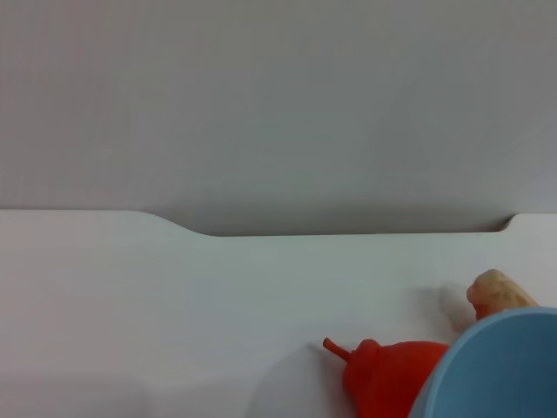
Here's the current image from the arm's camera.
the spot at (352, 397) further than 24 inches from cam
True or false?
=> false
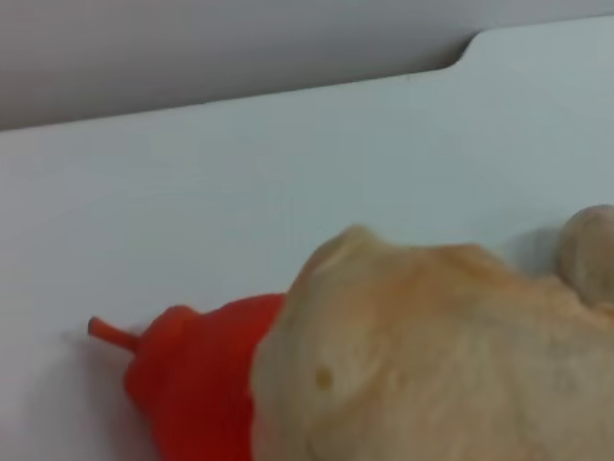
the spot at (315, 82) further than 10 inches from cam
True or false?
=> true
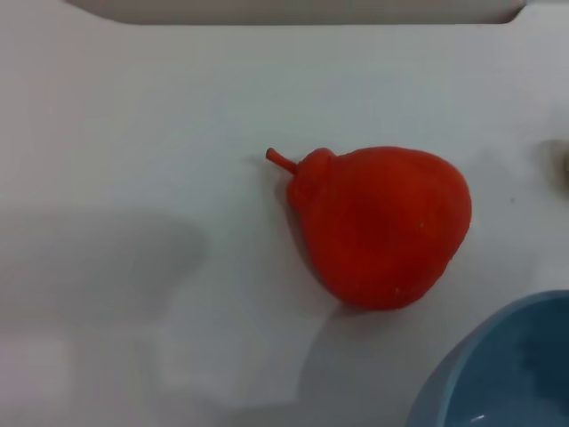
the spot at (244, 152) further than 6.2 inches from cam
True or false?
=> true
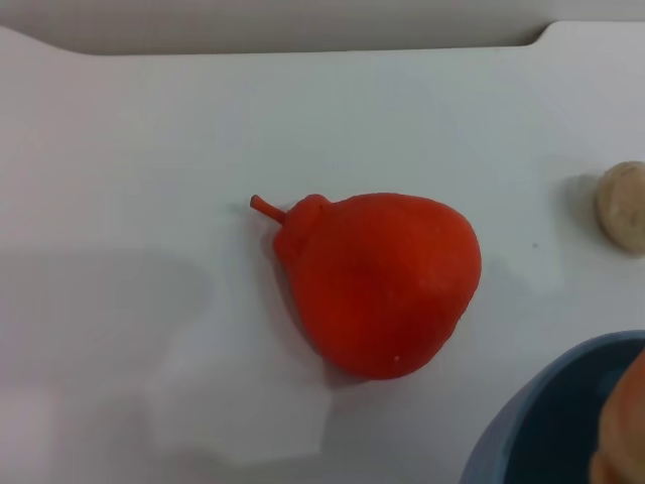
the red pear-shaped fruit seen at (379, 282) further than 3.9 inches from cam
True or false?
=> true
